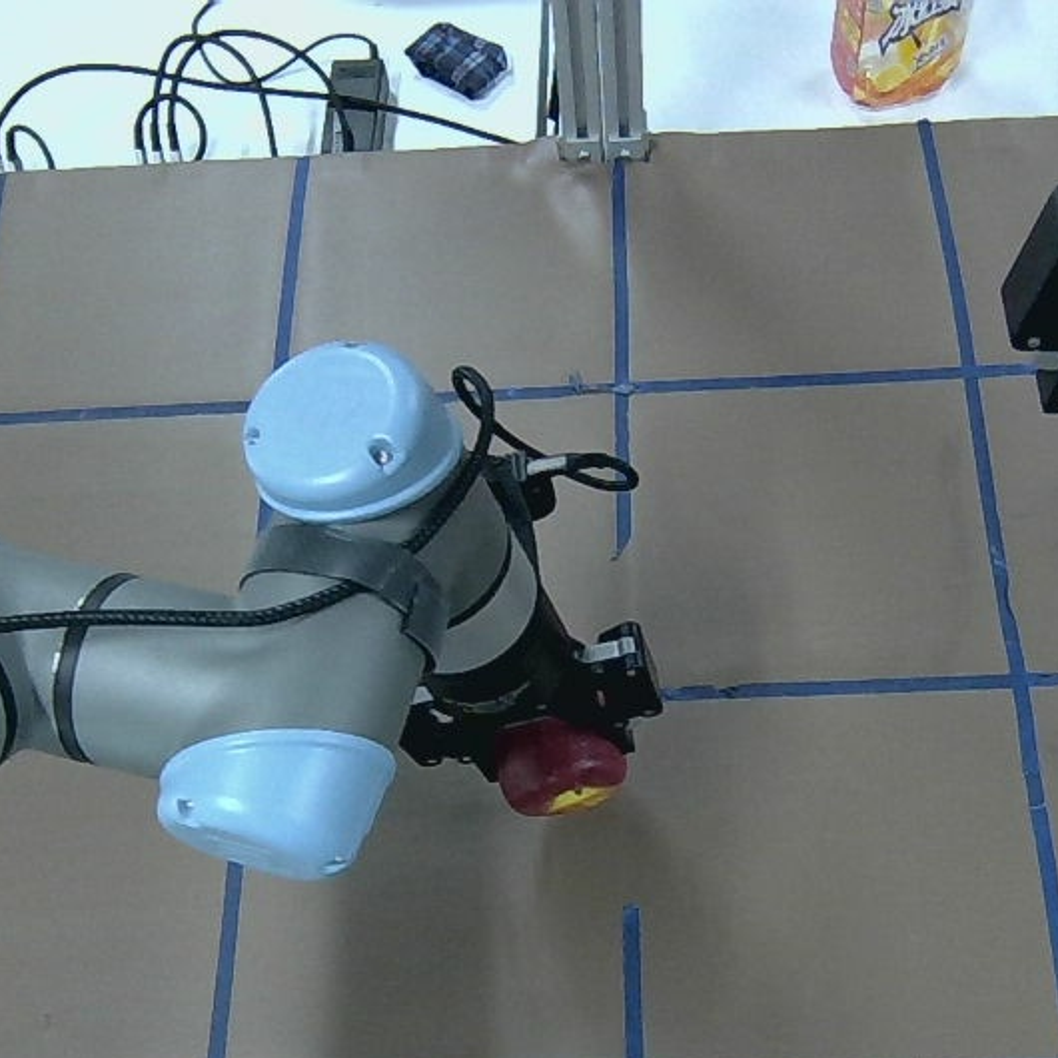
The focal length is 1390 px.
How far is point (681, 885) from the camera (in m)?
0.830
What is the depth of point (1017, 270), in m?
0.507
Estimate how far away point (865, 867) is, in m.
0.831
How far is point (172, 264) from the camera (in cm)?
104.7
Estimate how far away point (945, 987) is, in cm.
79.8
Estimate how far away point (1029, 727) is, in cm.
86.2
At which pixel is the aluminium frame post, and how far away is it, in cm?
(591, 70), 99.2 cm
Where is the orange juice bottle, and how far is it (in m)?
(885, 52), 1.144 m
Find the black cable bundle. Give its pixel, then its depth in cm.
(260, 80), 121.4 cm
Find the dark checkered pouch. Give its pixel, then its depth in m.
(458, 58), 1.206 m
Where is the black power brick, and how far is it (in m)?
(362, 110), 1.178 m
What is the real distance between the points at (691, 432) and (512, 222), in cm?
23.5
